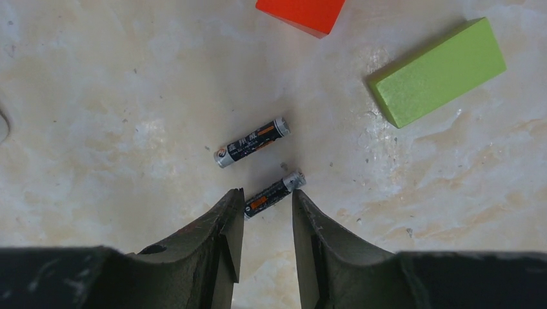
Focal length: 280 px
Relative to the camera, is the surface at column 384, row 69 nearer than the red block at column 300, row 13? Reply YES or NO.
NO
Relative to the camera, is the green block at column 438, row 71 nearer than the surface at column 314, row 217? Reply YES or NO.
NO
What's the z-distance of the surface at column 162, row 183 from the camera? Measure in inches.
roughly 6.5 inches
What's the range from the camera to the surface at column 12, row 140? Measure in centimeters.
roughly 16.4 centimeters
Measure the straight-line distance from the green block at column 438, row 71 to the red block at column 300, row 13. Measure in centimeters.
roughly 6.5 centimeters
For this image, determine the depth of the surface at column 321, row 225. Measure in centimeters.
roughly 9.3 centimeters
